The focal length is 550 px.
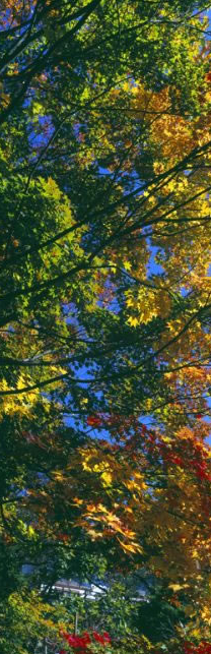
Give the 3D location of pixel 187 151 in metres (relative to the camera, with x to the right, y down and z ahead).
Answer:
(0.72, -1.55, 4.77)

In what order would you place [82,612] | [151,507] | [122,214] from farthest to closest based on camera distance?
1. [82,612]
2. [122,214]
3. [151,507]

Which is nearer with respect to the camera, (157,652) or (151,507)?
(151,507)

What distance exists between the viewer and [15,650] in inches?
268

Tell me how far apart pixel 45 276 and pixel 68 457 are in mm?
2067

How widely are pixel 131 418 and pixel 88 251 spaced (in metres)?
1.93

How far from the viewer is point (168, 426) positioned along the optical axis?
6.35 m

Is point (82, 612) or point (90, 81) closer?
point (90, 81)

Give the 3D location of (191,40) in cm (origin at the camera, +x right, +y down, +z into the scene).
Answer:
(87, -290, 548)

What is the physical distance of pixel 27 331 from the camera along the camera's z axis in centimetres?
660

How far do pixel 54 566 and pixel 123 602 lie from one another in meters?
1.76

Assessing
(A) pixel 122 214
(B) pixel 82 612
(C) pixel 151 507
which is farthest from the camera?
(B) pixel 82 612

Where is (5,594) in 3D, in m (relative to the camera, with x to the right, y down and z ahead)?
(-1.13, 3.02, 6.23)

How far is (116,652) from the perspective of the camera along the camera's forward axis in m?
6.63

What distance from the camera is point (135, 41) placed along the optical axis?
4778 mm

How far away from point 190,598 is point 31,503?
7.01ft

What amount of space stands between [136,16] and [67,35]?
58.4 inches

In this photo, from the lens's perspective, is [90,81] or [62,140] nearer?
[90,81]

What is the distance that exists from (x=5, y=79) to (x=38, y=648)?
28.3 feet

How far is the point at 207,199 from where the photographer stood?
430cm

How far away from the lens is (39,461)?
598 cm

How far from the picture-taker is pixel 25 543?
6423 mm

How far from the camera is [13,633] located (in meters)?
6.67
